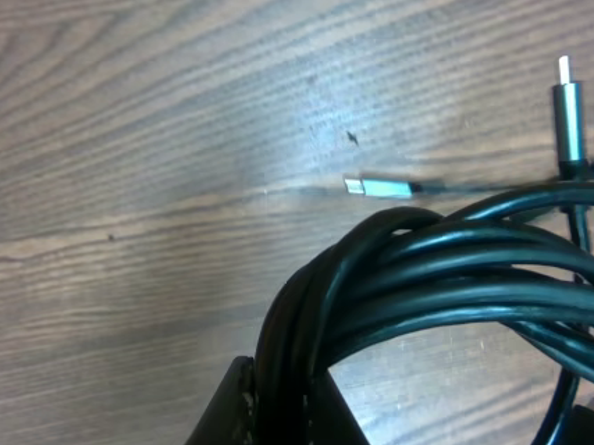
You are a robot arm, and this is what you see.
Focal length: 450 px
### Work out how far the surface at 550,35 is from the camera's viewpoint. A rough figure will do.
29 cm

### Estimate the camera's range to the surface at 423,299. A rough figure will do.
9 cm

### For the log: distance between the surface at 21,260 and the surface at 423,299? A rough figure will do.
27 cm

